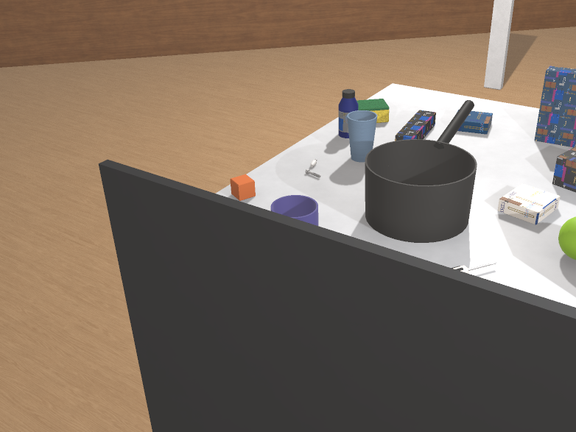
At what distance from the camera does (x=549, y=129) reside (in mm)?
1491

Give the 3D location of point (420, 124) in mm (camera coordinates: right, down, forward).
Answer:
(314, -219, 1545)

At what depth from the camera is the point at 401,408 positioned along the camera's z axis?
0.917m

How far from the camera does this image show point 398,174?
1301 millimetres

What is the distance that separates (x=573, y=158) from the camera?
1.288 m

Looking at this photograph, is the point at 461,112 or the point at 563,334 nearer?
the point at 563,334

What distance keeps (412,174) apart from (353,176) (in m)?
0.143

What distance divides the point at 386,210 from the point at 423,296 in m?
0.365

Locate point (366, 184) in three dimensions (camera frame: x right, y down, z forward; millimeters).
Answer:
(144, -58, 1194)

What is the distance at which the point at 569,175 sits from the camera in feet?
4.247

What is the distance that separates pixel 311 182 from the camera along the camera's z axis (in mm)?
1380

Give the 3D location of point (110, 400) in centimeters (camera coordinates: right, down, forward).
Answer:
(-45.8, 47.8, 167.9)

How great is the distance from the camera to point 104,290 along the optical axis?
2101mm

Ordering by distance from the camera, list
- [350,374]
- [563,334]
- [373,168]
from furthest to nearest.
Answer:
[373,168] > [350,374] > [563,334]

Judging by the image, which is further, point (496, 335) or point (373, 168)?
point (373, 168)

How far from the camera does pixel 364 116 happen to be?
1455 millimetres

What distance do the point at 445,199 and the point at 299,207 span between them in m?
0.252

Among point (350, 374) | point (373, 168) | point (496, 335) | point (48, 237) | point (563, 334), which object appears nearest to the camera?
point (563, 334)

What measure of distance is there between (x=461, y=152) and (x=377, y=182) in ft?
0.643

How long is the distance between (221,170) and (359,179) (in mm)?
1530

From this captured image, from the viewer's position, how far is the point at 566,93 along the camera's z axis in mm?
1437

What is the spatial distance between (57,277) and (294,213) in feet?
4.321

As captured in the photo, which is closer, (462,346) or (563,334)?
(563,334)
